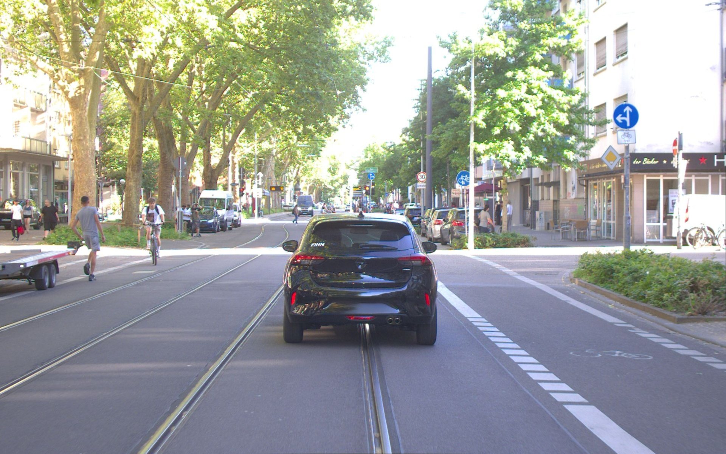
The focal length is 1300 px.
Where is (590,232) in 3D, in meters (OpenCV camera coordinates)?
(9.91, 0.43, 55.84)

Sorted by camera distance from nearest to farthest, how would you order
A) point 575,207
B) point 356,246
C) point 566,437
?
point 566,437 → point 356,246 → point 575,207

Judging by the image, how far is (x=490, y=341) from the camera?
50.3 ft

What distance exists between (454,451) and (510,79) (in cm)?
4067

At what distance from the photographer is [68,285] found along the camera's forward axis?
25484 mm

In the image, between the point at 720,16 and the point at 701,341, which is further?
the point at 720,16

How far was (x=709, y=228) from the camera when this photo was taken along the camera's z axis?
145ft

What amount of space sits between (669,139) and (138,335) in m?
36.6

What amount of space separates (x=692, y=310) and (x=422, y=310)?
7533 mm

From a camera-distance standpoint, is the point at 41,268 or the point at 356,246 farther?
the point at 41,268

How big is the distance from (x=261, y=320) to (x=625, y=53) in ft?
125

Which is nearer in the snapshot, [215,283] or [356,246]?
[356,246]

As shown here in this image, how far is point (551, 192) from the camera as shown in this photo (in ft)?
239

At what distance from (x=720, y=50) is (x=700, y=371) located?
37.7m

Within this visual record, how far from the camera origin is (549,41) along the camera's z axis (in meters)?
48.3

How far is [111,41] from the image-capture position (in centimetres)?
5280

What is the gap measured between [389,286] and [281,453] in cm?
549

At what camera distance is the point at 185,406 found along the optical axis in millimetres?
9986

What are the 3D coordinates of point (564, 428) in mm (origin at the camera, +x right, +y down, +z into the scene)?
(1452, 1456, 9228)

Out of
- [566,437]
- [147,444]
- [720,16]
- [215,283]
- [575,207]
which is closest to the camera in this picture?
[147,444]

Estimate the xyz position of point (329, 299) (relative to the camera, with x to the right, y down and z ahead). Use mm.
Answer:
(-322, 787, 13407)

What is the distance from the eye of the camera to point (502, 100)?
48.3 m

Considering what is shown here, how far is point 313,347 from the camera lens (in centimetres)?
1408
